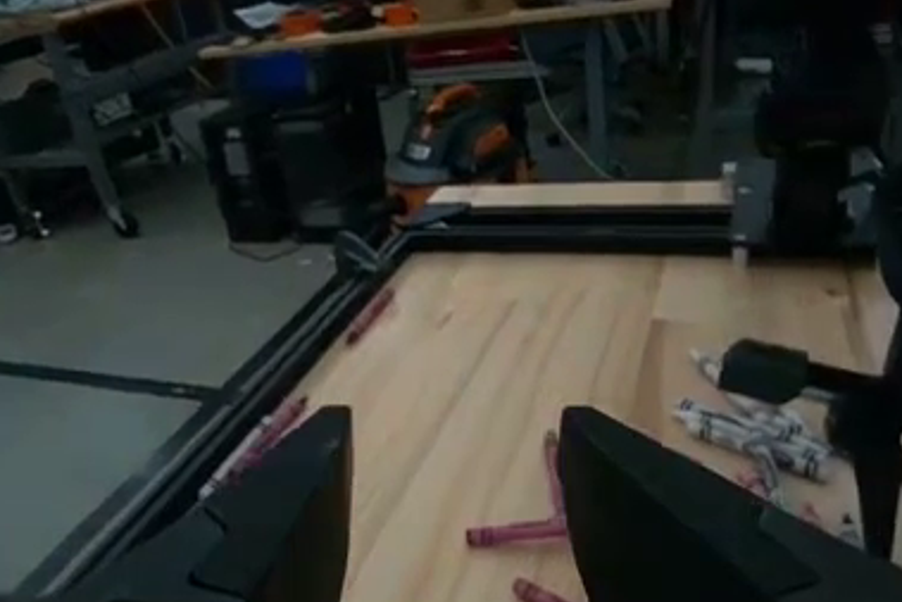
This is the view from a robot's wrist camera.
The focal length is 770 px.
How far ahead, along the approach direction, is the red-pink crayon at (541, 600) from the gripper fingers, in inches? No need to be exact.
8 in
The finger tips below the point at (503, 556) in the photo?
no
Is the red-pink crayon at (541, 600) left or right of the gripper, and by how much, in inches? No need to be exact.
2 in right
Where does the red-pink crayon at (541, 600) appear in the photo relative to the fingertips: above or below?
below
